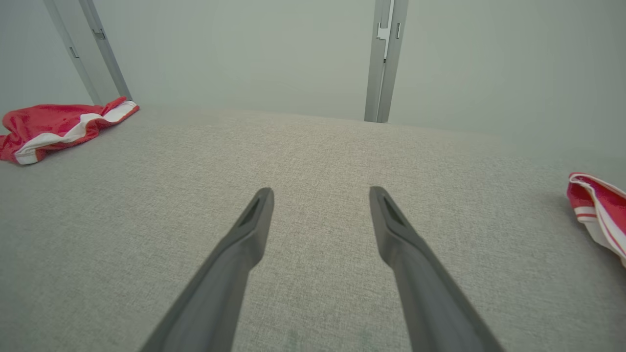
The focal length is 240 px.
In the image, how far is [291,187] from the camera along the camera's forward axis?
0.876 ft

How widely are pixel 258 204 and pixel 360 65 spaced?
65.1cm

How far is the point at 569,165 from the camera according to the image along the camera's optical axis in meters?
0.306

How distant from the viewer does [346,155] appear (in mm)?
320

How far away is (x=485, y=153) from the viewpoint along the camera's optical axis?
326 millimetres

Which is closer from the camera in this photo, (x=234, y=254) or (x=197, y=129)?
(x=234, y=254)

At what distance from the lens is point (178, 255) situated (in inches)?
8.02

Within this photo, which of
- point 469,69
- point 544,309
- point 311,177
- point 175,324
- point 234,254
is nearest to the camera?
point 175,324

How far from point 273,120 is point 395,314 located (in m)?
0.354

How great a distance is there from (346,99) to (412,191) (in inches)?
20.19

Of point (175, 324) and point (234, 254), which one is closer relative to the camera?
point (175, 324)

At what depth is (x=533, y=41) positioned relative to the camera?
1.635ft

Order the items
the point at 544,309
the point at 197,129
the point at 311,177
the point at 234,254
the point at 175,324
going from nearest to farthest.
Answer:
1. the point at 175,324
2. the point at 234,254
3. the point at 544,309
4. the point at 311,177
5. the point at 197,129

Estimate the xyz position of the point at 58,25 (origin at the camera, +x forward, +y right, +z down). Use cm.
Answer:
(67.2, -76.1, -44.8)

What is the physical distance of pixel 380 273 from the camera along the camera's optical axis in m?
0.185

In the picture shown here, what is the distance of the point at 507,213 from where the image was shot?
234 mm

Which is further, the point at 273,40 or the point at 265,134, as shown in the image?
the point at 273,40

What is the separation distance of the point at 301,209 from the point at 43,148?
0.408m

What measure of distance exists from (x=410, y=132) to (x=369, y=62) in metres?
0.347

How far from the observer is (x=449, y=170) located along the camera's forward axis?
29.2 centimetres

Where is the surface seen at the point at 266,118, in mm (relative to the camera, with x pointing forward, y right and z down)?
(440, -83, -103)

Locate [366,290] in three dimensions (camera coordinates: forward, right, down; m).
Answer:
(0.175, 0.040, 0.085)

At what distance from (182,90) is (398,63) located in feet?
2.358
